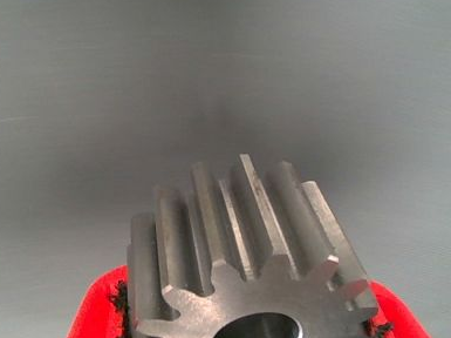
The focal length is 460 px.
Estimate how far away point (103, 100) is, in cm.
12.4
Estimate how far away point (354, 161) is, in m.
0.149
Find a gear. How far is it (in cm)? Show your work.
Position in the image: (250, 291)
Endpoints: (130, 310), (351, 248)
Size in the image = sqrt((351 - 130)**2 + (310 - 248)**2) = 230 px
Real size ~ 3.8 cm
Distance = focal length * real size / size in the image = 460 * 3.8 / 230 = 7.6 cm
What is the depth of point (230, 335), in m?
0.083
